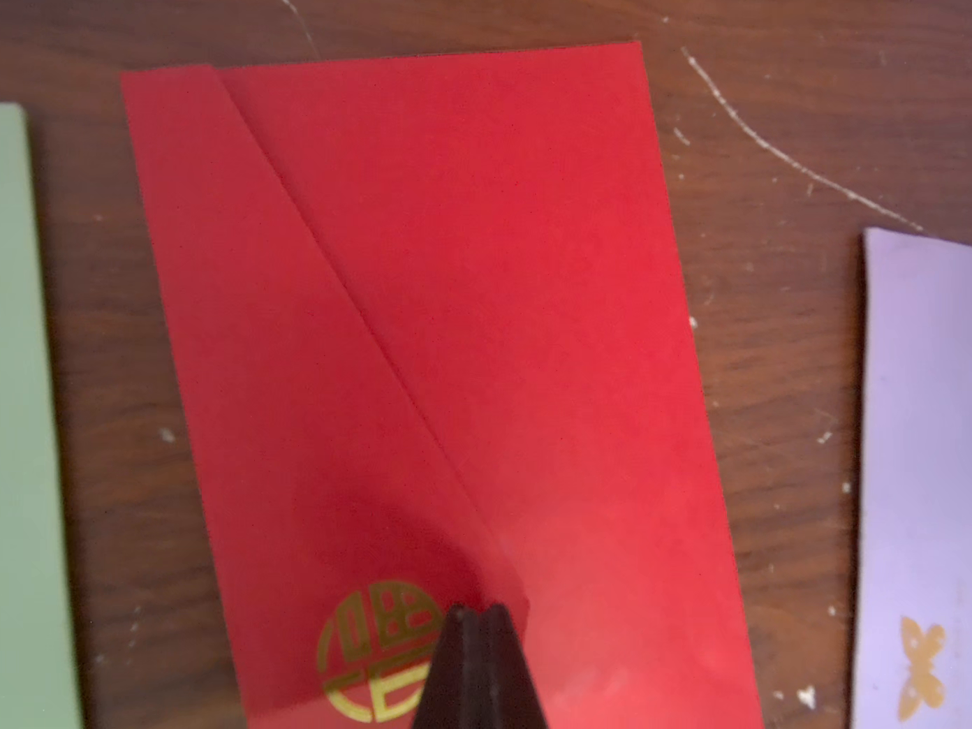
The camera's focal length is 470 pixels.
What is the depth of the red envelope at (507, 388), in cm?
9.8
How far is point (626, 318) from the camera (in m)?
0.107
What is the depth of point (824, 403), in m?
0.122
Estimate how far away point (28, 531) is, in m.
0.079
